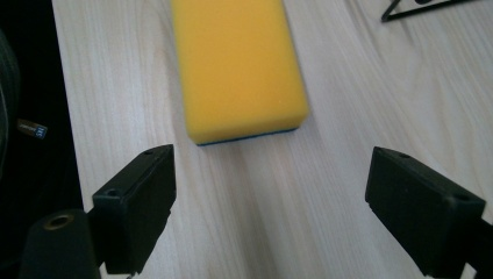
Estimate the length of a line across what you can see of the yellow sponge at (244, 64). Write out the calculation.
Actual size ≈ 6.9 cm
Edge pixels: (180, 73), (296, 58)
Size in the image = sqrt((296 - 180)^2 + (73 - 58)^2) = 117 px
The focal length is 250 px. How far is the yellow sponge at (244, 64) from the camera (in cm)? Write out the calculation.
Distance = focal length * actual size / size in the image = 250 * 6.9 / 117 = 14.7 cm
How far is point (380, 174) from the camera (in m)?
0.089
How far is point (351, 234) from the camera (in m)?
0.161
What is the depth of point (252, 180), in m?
0.167
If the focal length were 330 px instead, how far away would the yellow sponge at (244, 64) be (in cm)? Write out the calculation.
Distance = focal length * actual size / size in the image = 330 * 6.9 / 117 = 19.5 cm
